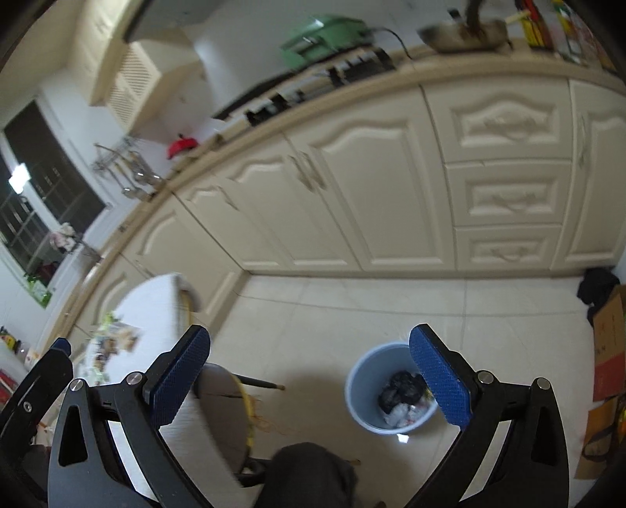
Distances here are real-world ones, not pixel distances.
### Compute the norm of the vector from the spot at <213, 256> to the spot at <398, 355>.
1037 millimetres or so.

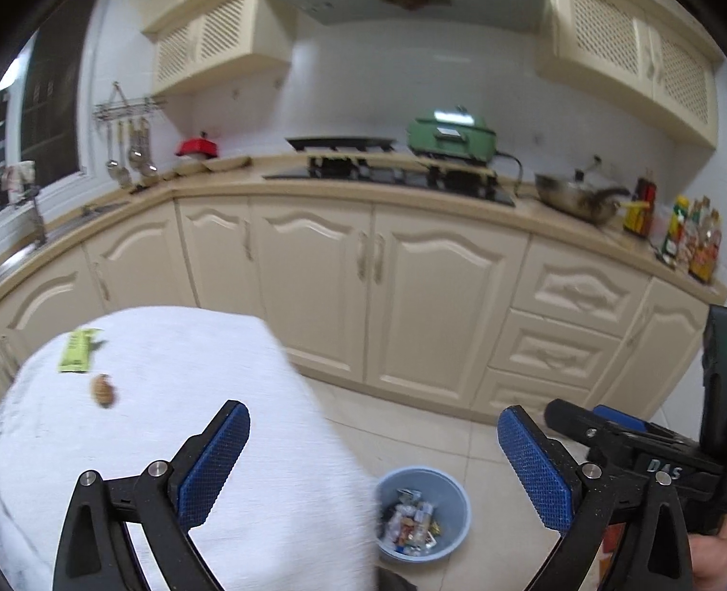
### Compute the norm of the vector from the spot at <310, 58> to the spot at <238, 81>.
391 millimetres or so.

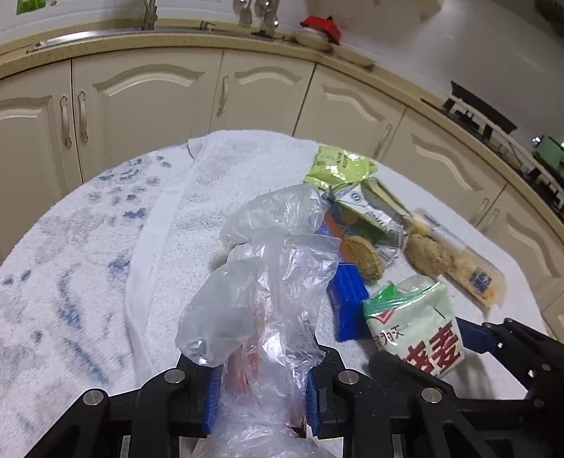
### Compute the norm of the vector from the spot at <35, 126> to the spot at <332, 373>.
626 millimetres or so.

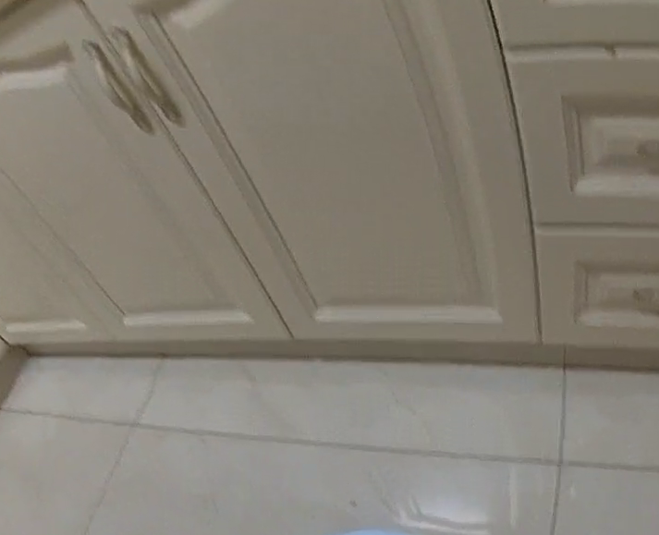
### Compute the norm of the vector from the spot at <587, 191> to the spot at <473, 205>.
131 millimetres or so.

